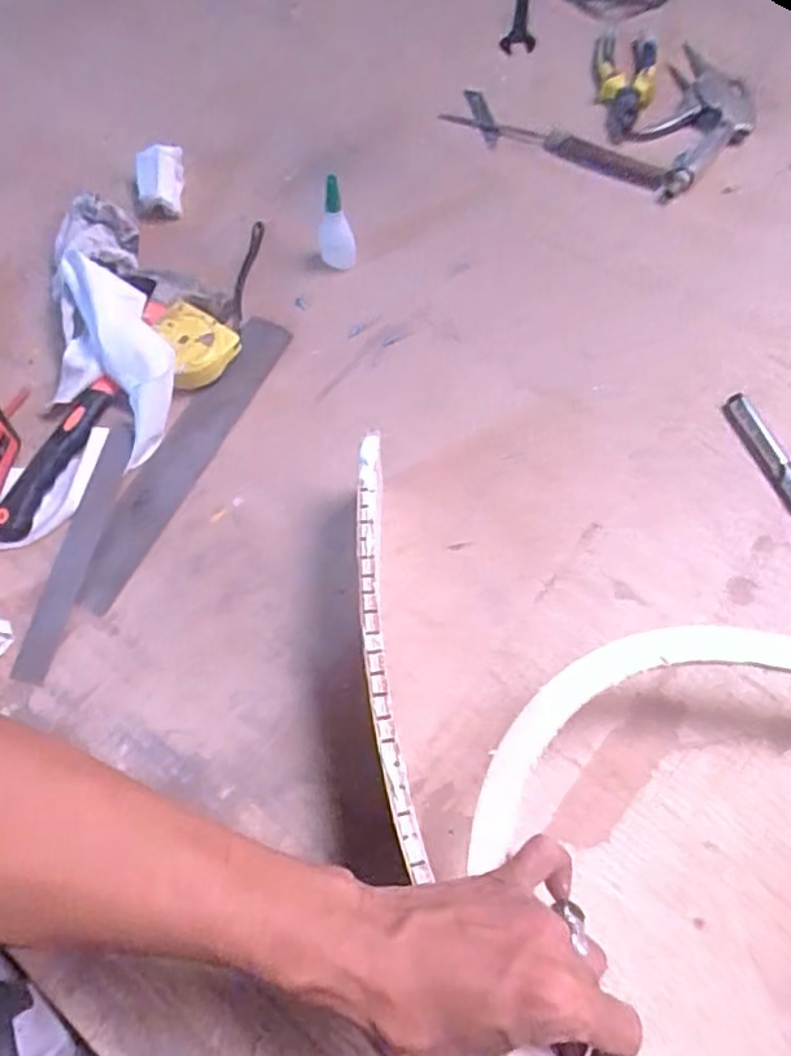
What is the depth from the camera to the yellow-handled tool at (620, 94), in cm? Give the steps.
Edges: (615, 34), (608, 137)
Actual size parallel to the image plane ≈ 10.1 cm
Size in the image = √((615 − 608)² + (137 − 34)²) = 103 px
Focal length ≈ 730 px
Distance from the camera = focal length × actual size / size in the image = 730 × 10.1 / 103 = 71.6 cm
